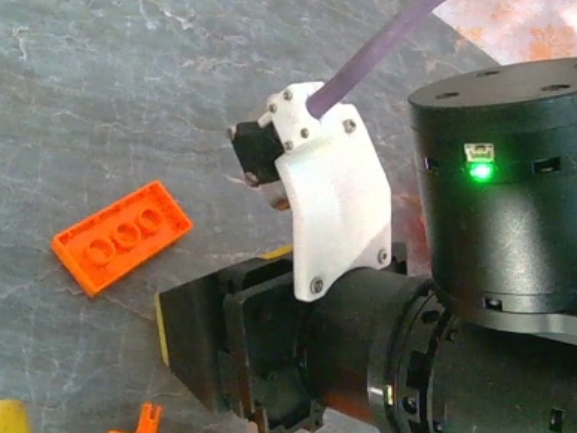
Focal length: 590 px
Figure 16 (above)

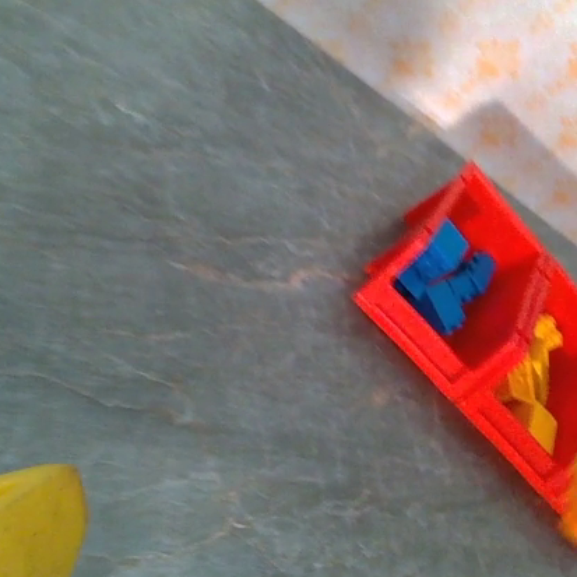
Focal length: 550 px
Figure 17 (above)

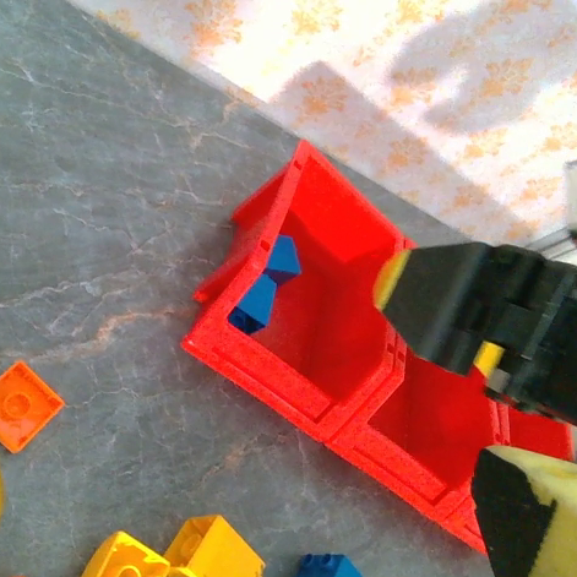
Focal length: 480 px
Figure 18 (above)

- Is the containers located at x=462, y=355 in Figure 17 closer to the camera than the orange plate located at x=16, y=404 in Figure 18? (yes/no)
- No
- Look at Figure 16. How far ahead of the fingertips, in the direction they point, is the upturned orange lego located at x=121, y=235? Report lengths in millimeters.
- ~182 mm
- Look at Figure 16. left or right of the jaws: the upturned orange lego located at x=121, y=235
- Left
